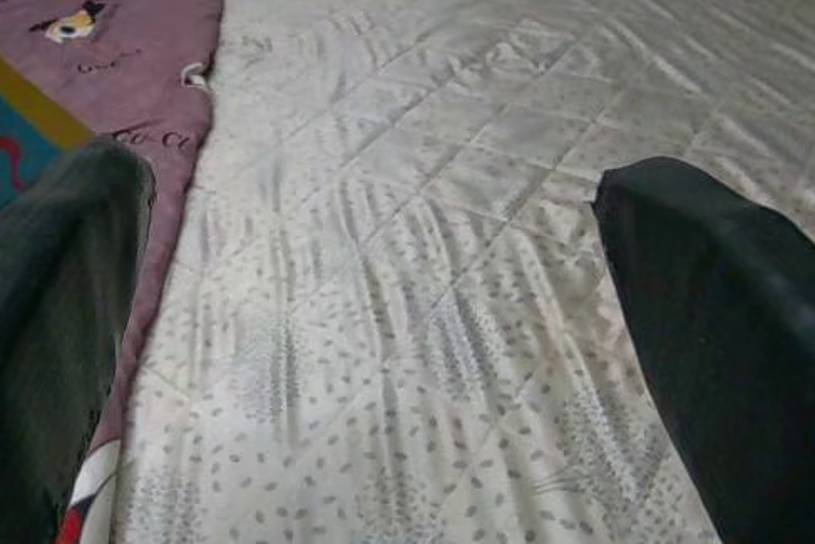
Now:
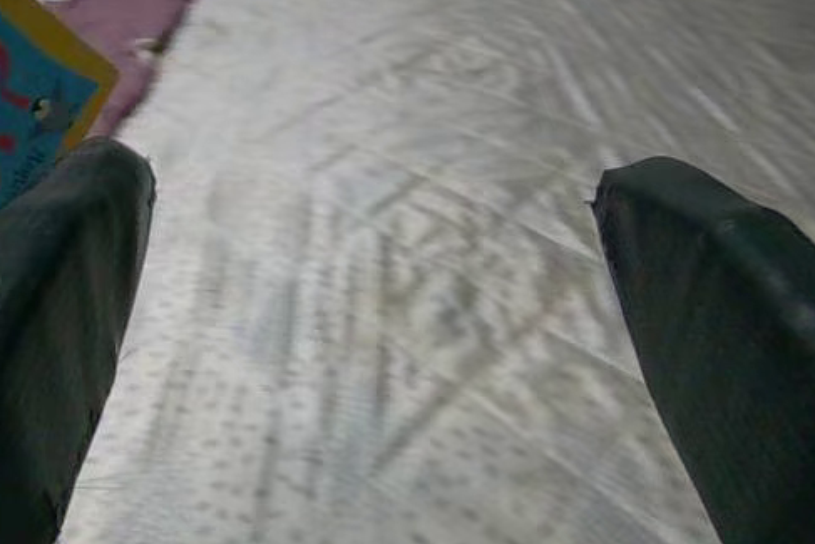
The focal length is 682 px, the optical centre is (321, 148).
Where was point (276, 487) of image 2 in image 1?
[539, 525]
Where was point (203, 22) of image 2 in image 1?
[242, 40]
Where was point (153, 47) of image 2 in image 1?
[202, 72]
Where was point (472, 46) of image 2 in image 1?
[534, 30]
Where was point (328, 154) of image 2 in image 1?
[435, 157]
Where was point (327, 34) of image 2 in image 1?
[378, 36]
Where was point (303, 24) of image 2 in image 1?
[349, 29]
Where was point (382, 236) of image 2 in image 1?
[530, 236]
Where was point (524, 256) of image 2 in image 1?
hidden
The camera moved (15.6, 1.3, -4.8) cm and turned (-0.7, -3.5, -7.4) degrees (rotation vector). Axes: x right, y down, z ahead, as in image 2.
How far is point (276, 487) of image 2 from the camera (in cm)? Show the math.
Match in image 1: (539, 525)
Lens distortion: small
Corrected for the turn = (539, 525) rotated by (0.7, 3.5, 7.4) degrees = (533, 549)
Parallax in x = 533 - 276 = 257 px
Pixels from centre = 533 - 321 = 212 px
Depth = (focal length * move right - pixels from centre * move ahead) / parallax = (682 * 15.6 - 212 * (-4.8)) / 257 = (10639.2 - (-1017.6)) / 257 = 11656.8 / 257 = 45.4 cm
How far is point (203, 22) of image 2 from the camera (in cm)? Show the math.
Match in image 1: (242, 40)
Lens distortion: small
Corrected for the turn = (242, 40) rotated by (0.7, 3.5, 7.4) degrees = (299, 25)
Parallax in x = 299 - 203 = 96 px
Pixels from centre = 299 - 321 = -22 px
Depth = (focal length * move right - pixels from centre * move ahead) / parallax = (682 * 15.6 - (-22) * (-4.8)) / 96 = (10639.2 - 105.6) / 96 = 10533.6 / 96 = 109.7 cm
